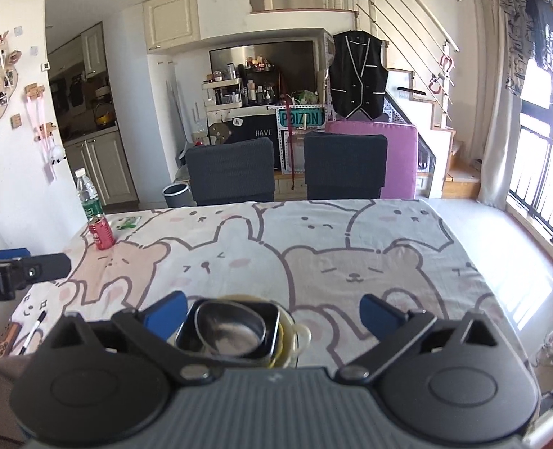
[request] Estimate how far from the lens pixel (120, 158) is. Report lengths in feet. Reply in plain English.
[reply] Its depth is about 7.4 ft.
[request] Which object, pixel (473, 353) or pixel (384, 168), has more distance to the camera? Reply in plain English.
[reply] I'd go with pixel (384, 168).
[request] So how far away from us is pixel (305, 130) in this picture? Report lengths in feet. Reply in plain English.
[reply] I'd say 6.9 ft.
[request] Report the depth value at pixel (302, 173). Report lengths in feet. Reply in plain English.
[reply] Depth: 7.6 ft.
